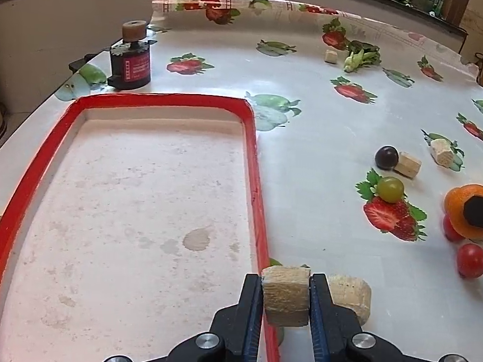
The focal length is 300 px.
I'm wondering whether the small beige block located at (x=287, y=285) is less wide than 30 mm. Yes.
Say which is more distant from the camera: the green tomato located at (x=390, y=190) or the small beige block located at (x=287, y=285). The green tomato.
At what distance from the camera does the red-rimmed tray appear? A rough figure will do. 264 mm.
